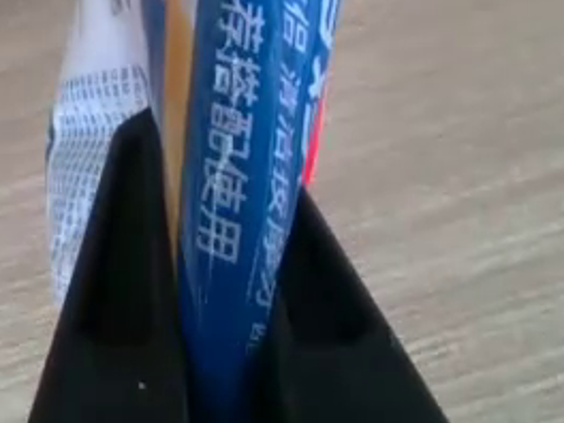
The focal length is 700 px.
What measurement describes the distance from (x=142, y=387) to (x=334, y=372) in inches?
0.82

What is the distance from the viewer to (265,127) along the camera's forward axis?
0.07 meters

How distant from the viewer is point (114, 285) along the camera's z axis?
0.08 meters

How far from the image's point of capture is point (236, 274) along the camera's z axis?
74mm

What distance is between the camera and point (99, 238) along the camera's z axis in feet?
0.28

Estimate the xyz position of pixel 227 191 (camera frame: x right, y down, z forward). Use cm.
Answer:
(-0.6, -0.2, 7.1)

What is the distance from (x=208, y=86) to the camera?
0.07 metres

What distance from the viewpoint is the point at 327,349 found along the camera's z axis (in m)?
0.08

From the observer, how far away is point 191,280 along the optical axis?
0.08 meters

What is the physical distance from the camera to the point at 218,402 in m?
0.08

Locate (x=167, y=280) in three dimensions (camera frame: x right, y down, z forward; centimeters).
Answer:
(-1.4, 0.8, 8.3)

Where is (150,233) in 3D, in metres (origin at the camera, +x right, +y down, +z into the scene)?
(-0.017, 0.003, 0.089)

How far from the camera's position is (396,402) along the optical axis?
7.6 centimetres
